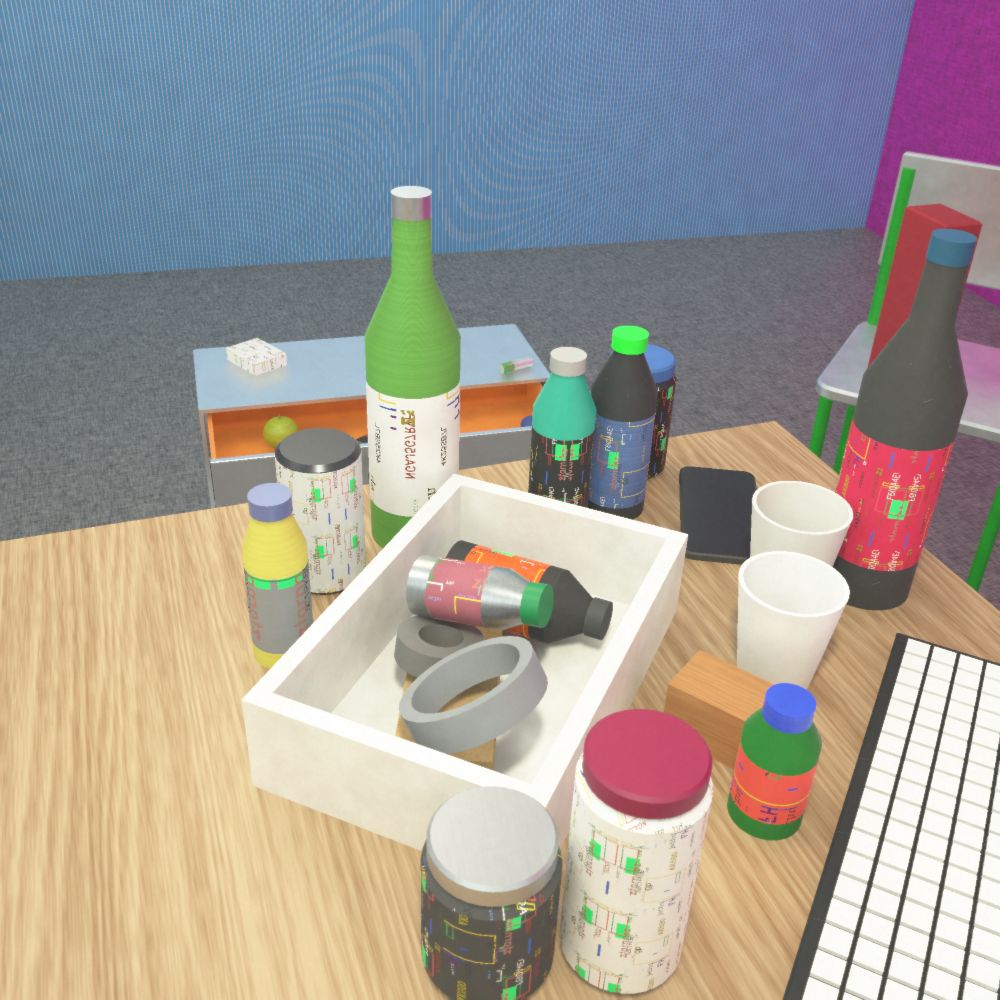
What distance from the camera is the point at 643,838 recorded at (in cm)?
51.9

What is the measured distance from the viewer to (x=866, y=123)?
4346 millimetres

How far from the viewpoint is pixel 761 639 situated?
0.77 meters

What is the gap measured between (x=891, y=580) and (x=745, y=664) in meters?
0.16

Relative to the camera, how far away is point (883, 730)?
74.6 centimetres

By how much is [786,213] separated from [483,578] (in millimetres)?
4094

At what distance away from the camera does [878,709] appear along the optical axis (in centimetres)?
76.7

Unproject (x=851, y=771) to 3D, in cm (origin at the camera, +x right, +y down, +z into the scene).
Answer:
(23.8, 18.4, 73.5)

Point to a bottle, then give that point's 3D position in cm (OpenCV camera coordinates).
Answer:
[623, 426], at (10.6, -6.3, 93.0)

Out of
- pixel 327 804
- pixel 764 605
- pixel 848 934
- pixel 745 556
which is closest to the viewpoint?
pixel 848 934

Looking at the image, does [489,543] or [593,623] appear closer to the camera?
[593,623]

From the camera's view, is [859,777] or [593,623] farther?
[593,623]

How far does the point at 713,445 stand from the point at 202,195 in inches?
123.79

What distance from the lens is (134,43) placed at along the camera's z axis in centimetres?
349.9

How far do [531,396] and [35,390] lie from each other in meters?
1.65

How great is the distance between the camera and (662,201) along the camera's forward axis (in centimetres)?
428.8

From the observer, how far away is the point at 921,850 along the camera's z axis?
0.66 metres

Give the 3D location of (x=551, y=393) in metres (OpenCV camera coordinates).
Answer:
(0.043, -0.088, 0.899)
